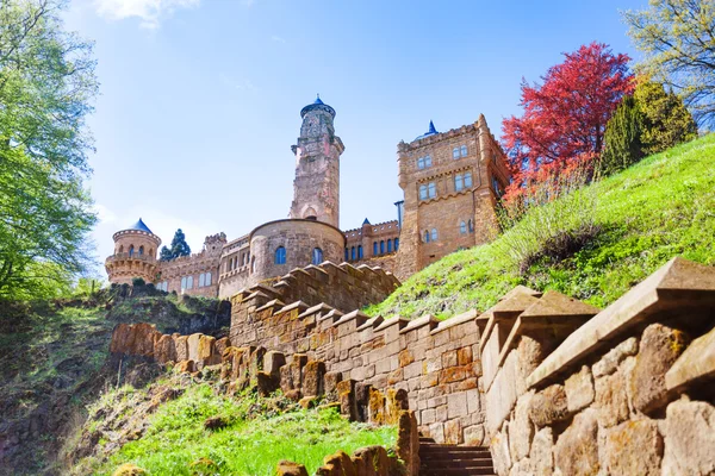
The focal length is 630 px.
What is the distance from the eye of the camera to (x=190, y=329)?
74.5 ft

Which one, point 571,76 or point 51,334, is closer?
point 51,334

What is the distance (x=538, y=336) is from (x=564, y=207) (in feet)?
28.3

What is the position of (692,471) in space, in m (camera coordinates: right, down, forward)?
(1.24, 0.87, 2.33)

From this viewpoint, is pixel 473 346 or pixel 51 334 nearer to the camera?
pixel 473 346

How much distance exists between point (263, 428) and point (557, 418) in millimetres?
6082

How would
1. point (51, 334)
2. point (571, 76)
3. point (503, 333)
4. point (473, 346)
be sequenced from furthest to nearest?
point (571, 76) → point (51, 334) → point (473, 346) → point (503, 333)

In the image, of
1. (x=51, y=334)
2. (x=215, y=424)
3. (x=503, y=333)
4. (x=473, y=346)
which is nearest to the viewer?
(x=503, y=333)

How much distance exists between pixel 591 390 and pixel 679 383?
89 cm

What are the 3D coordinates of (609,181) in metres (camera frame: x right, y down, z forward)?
(7.86, -1.76, 19.62)

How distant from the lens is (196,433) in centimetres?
970

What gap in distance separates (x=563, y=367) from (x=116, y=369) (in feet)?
43.4

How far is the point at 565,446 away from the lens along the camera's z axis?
3.62 metres

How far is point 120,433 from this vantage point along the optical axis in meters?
11.2

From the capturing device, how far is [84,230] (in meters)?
21.3

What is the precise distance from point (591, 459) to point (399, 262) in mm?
40760

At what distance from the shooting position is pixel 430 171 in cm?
4591

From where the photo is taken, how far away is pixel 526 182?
28.7 m

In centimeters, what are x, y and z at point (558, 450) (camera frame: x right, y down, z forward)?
(119, 126, 374)

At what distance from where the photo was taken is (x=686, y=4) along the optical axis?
71.6ft

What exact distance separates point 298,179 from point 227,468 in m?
56.9

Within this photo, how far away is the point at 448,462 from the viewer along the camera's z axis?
679cm

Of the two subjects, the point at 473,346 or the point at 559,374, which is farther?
the point at 473,346
